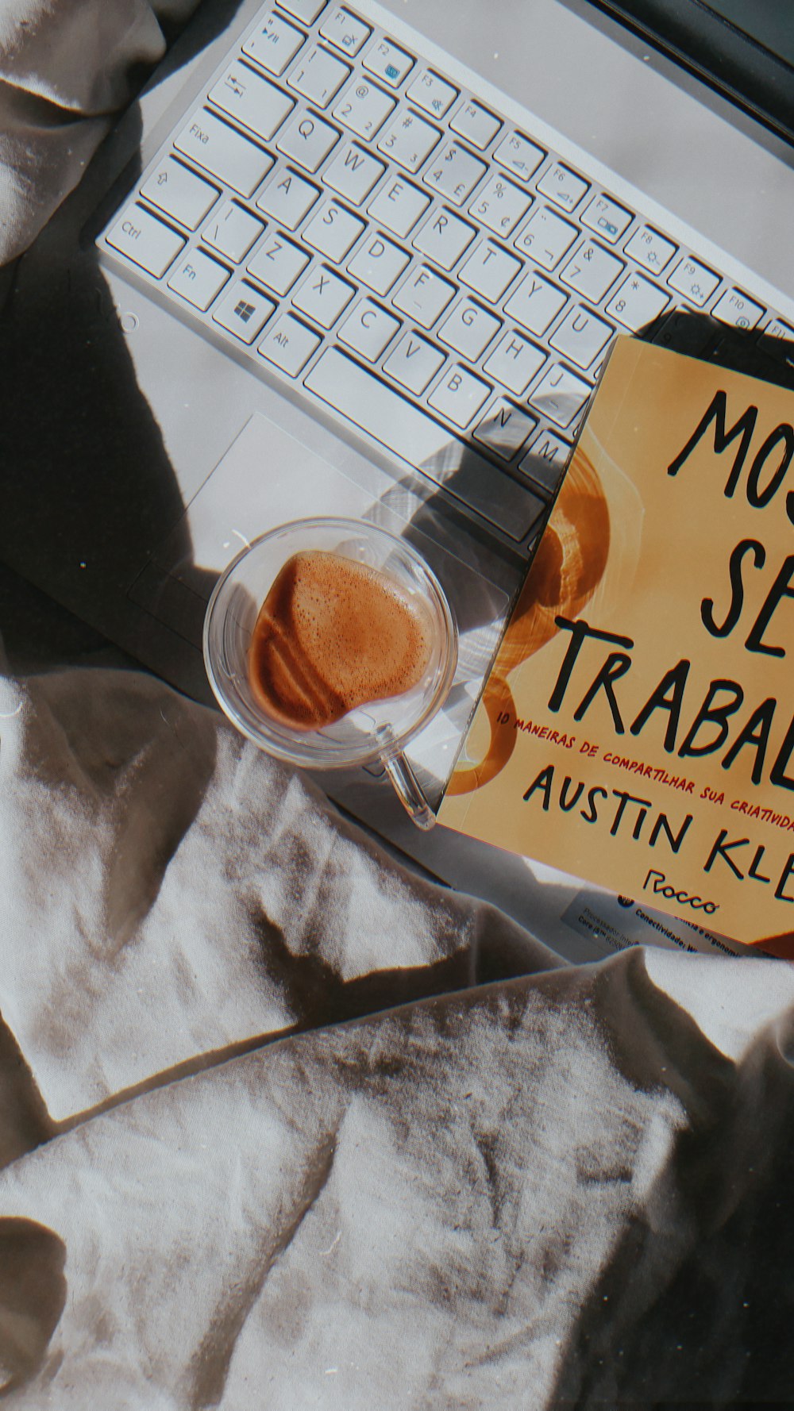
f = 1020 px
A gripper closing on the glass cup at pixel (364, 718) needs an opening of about 77 mm.
